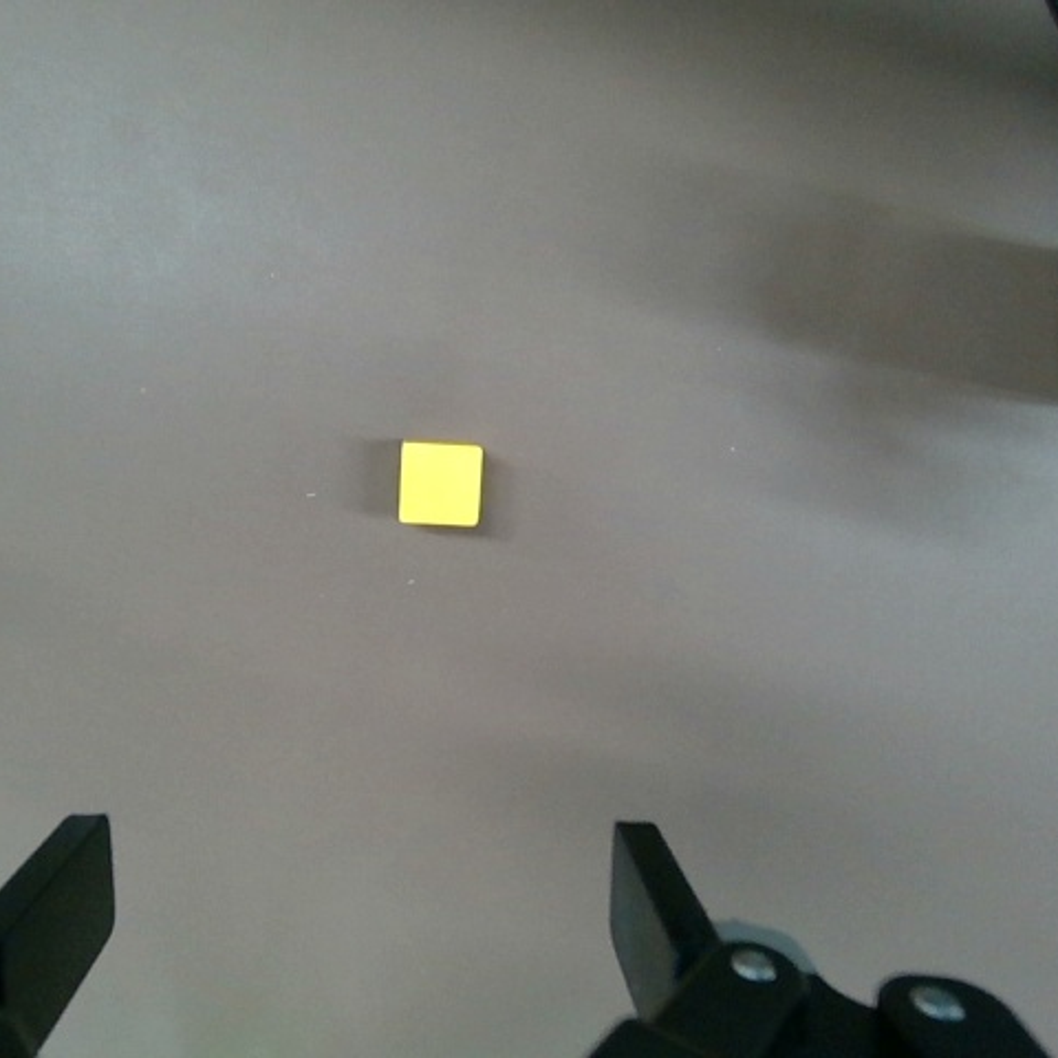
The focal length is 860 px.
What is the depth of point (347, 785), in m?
0.606
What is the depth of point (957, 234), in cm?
54.6
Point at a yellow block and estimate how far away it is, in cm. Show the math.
Position in the image: (444, 472)
Edge pixels: (438, 525), (442, 444)
Span in the image = √((442 - 438)² + (525 - 444)²) = 81 px
Physical span ≈ 5.0 cm
Depth = focal length × physical span / span in the image = 860 × 5.0 / 81 = 53.1 cm
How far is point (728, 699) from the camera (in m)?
0.594
